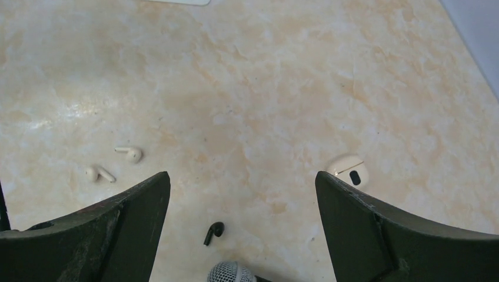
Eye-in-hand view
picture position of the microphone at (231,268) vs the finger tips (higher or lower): Lower.
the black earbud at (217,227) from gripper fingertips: 17 cm.
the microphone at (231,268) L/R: Left.
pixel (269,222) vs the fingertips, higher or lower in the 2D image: Lower.
